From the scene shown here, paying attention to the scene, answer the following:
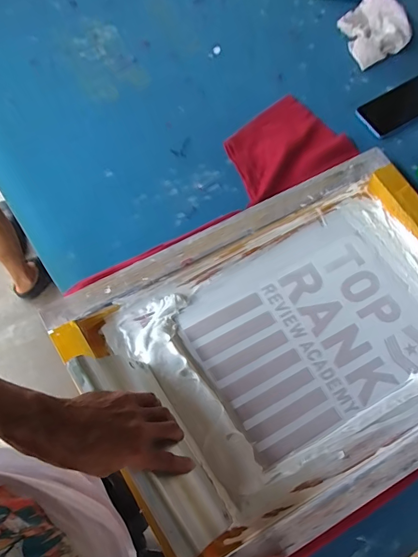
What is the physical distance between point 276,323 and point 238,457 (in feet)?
0.70

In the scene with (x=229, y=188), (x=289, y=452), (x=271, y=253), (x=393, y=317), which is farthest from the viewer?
(x=229, y=188)

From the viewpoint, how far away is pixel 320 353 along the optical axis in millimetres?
554

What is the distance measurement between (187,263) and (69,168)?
11.43 inches

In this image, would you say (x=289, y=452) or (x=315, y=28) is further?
(x=315, y=28)

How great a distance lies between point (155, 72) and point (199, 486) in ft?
2.48

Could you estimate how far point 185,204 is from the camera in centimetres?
70.8

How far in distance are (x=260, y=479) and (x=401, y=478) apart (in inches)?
7.42

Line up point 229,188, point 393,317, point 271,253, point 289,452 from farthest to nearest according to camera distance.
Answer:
point 229,188
point 271,253
point 393,317
point 289,452

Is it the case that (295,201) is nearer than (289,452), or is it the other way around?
(289,452)

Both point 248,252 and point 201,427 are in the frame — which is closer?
point 201,427

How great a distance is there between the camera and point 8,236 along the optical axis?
1.41m

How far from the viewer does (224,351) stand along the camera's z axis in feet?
1.85

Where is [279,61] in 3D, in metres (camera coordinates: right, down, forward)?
(0.146, -0.381, 0.885)

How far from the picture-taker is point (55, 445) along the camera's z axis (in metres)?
0.34

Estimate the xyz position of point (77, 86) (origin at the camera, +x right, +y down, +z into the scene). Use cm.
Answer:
(-22.6, -30.8, 84.4)

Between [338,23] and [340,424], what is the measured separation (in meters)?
0.80

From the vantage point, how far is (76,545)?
0.981 feet

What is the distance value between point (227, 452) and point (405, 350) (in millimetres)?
318

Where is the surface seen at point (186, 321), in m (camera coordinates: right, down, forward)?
(-0.031, 0.076, 0.590)

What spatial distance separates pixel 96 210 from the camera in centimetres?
70.9

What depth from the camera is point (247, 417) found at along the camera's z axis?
508 millimetres

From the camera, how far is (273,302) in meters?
0.60
